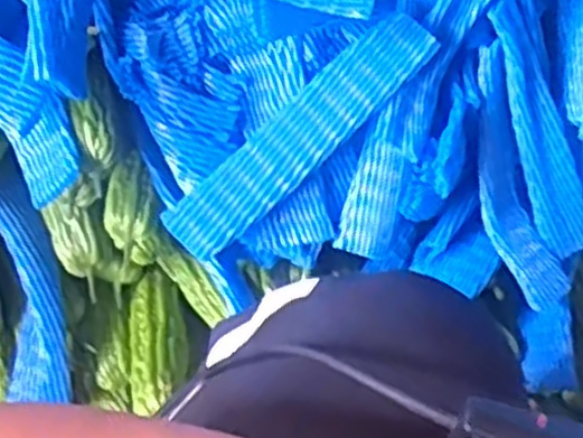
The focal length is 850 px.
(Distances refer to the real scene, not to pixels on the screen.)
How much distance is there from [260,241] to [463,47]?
0.749 ft

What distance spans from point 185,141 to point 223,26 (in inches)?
3.73

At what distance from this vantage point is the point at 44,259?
2.441ft

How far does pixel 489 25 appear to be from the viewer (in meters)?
0.68

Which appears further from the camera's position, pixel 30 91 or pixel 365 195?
pixel 365 195

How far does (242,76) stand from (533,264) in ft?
0.99

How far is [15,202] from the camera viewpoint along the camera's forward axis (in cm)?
72.9

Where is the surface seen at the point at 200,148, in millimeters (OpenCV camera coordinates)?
(-69, -54, 641)

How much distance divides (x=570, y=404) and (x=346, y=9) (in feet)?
1.56

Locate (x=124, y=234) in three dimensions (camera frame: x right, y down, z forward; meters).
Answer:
(-0.139, 0.013, 0.710)

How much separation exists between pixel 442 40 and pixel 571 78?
15.2 centimetres

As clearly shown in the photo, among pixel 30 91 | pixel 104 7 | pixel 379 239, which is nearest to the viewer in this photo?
pixel 30 91

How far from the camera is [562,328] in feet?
2.54

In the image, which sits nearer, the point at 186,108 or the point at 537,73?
the point at 186,108

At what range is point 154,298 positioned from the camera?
78.8 cm

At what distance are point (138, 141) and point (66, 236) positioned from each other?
0.11 m

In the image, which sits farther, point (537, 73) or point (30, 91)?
point (537, 73)

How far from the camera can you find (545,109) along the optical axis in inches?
28.52

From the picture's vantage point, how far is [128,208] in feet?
2.31

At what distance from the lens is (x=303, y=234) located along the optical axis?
26.27 inches

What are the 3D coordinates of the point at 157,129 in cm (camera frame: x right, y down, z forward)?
(-10.1, -6.8, 63.7)

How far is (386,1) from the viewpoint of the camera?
67.2cm

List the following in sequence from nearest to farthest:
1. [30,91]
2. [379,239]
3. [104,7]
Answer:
1. [30,91]
2. [104,7]
3. [379,239]
